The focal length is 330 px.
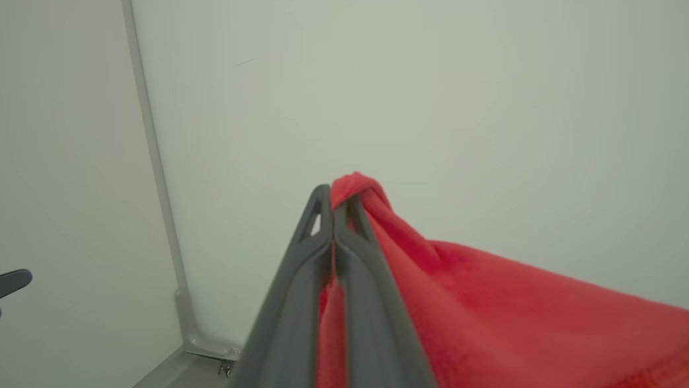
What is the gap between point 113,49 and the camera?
0.831 meters

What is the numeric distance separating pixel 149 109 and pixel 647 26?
3.753 ft

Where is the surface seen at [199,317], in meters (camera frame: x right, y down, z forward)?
(-0.502, 0.425, 1.067)

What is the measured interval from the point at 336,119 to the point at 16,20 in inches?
28.25

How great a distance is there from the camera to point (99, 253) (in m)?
0.788

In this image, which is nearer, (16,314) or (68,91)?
(16,314)

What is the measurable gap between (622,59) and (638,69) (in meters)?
0.029

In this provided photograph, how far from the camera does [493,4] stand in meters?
0.602

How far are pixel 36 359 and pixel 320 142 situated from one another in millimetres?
816

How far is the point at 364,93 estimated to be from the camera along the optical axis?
72.3 centimetres

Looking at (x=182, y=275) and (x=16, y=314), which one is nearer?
(x=16, y=314)

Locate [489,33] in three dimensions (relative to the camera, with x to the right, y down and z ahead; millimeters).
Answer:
(261, -289, 615)

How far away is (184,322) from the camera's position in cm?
101.4

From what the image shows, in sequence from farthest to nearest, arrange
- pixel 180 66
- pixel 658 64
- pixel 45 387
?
pixel 180 66 → pixel 45 387 → pixel 658 64

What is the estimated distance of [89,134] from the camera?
0.778 m

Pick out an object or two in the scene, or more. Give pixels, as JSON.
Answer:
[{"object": "red clothing", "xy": [488, 323]}]

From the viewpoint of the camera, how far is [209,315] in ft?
3.496

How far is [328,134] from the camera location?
777 mm
